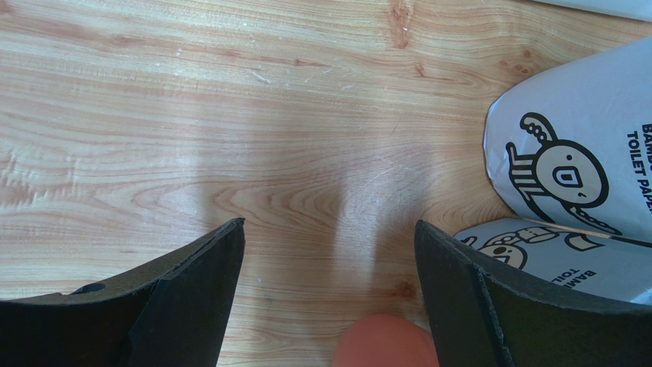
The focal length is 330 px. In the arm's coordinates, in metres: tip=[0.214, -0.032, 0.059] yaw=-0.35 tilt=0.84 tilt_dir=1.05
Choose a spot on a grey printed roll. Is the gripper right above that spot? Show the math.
Grey printed roll: pixel (569, 130)
Where the gripper would land: (313, 213)
Offset right in the image ≈ 0.112 m
Offset up in the image ≈ 0.045 m
Image right, in the arm's axes = (cos(yaw), sin(yaw)) = (cos(-0.35), sin(-0.35)) = (0.939, -0.343)
Image up, in the arm's axes = (-sin(yaw), cos(yaw)) = (0.343, 0.939)
Move = offset right × image right + offset up × image up = 0.112 × (0.939, -0.343) + 0.045 × (0.343, 0.939) = (0.121, 0.004) m
New position = tip + move = (0.214, -0.032) + (0.121, 0.004) = (0.335, -0.028) m
Length of the move = √(0.121² + 0.004²) = 0.121 m
Lined up (within 0.02 m)? 0.121 ≥ 0.02, so no
